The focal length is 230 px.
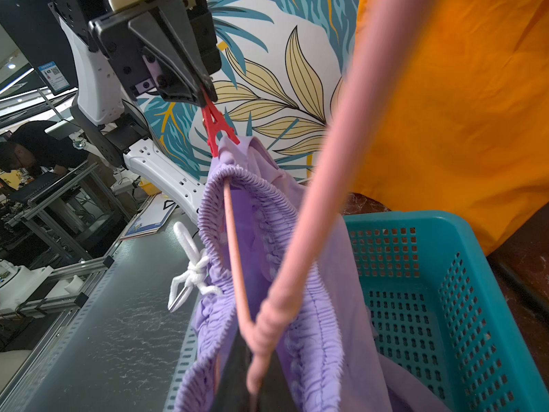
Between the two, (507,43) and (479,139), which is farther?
(479,139)

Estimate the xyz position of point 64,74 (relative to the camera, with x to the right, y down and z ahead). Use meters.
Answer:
(-0.634, -0.370, 0.628)

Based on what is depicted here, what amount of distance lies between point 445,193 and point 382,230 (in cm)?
14.4

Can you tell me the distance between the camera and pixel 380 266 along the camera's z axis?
36.8 cm

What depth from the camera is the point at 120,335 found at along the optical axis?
18.23 inches

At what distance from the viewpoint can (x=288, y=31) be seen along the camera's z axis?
0.539m

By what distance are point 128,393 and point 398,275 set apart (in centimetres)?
47.1

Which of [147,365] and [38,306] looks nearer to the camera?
[147,365]

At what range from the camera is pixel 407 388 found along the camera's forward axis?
0.249m

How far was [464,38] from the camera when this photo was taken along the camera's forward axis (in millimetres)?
314

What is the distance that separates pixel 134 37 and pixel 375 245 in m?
0.363

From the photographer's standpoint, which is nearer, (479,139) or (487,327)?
(487,327)

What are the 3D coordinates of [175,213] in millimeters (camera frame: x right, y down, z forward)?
(-357, 23, 791)

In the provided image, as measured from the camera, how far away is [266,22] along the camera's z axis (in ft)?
1.735

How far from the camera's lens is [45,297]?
0.684 m

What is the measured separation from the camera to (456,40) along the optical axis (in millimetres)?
318

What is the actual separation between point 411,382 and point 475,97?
0.335 metres

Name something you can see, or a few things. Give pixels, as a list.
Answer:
- pin (217, 124)
